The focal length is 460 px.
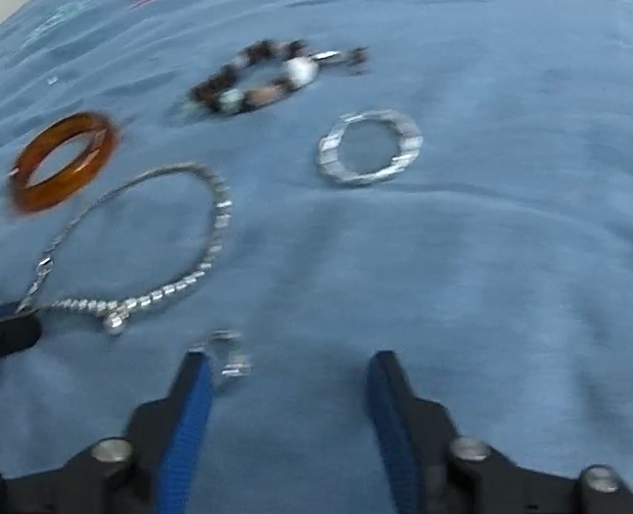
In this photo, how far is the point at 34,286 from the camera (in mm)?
185

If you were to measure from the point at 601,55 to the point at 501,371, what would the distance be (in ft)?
0.620

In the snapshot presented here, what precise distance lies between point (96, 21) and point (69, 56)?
0.073 metres

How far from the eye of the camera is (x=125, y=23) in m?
0.342

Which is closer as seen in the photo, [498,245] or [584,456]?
[584,456]

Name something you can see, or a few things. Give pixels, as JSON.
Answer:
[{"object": "necklace", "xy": [161, 255]}, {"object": "small silver ring", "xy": [232, 353]}]

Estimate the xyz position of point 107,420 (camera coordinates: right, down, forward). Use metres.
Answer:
(-0.073, 0.058, 0.142)

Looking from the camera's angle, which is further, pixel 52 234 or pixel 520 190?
pixel 52 234

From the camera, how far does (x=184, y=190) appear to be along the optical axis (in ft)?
0.632

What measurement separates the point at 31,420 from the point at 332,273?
13.2cm

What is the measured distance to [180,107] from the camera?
9.09 inches

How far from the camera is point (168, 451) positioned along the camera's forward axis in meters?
0.076

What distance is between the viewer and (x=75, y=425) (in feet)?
0.473

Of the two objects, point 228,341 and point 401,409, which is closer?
point 401,409

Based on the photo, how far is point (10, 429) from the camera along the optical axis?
0.485ft

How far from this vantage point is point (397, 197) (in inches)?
6.47

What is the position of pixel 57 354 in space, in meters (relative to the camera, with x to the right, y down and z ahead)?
(-0.105, 0.041, 0.163)

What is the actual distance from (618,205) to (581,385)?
72 mm
